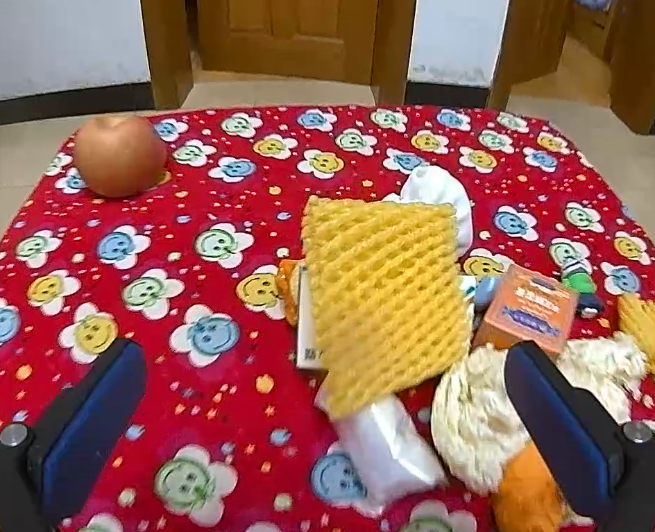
**So which is further, the counter seen at (209, 247) or the small orange carton seen at (532, 309)?**
The counter

**So which is further, the orange peel seen at (525, 503) or the apple seen at (121, 157)?**
The apple

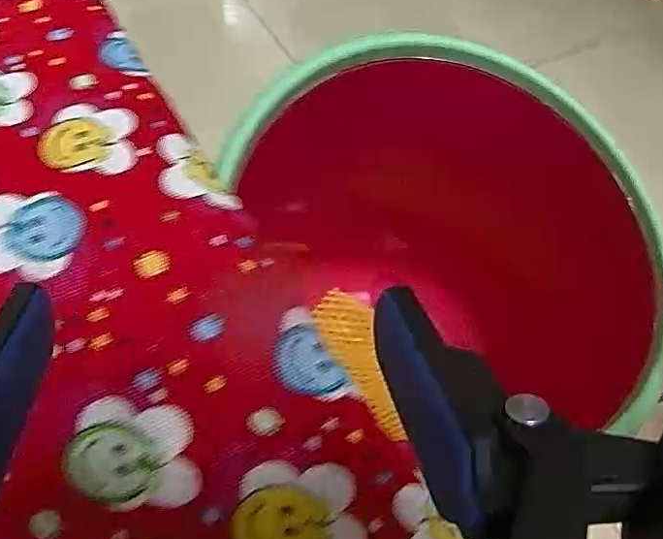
**So which is further, pixel (246, 467) or pixel (461, 28)?**
Pixel (461, 28)

**So which is further, pixel (172, 15) or pixel (387, 121)?**
Pixel (172, 15)

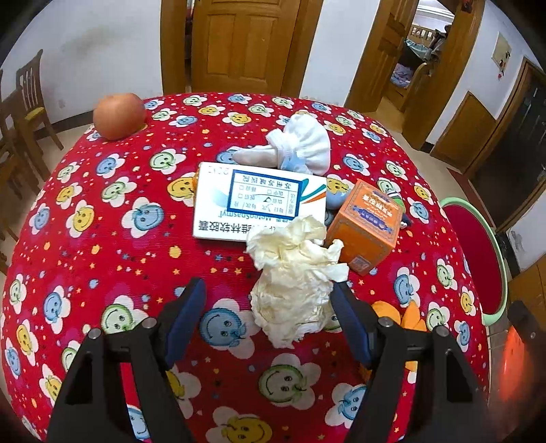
**So which is further, the crumpled tissue seen at (295, 276) or the red tablecloth seen at (102, 245)?**
The red tablecloth

**So which is further, pixel (111, 142) or pixel (396, 115)?**
Pixel (396, 115)

